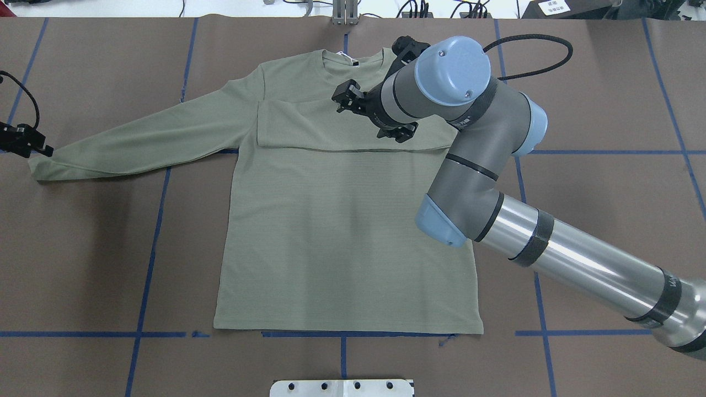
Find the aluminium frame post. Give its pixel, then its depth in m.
(345, 12), 0.991 m
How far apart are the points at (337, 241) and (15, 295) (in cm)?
64.9
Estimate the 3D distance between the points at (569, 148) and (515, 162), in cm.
13.7
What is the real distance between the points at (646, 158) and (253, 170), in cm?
91.3
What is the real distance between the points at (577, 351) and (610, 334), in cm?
7.7
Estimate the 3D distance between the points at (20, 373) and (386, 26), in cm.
110.4
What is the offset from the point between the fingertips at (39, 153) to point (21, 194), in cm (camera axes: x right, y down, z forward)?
-4.9, 9.1, 1.2
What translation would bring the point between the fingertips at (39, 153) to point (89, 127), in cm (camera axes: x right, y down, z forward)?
5.8, -6.9, 7.4
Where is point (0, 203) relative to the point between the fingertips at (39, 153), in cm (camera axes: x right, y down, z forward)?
-8.4, 10.9, -0.2
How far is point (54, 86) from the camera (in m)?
0.947
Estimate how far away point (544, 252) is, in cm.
48.1
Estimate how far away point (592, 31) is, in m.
1.031
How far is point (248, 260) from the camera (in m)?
0.803
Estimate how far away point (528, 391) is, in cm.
72.6
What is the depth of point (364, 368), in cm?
73.7
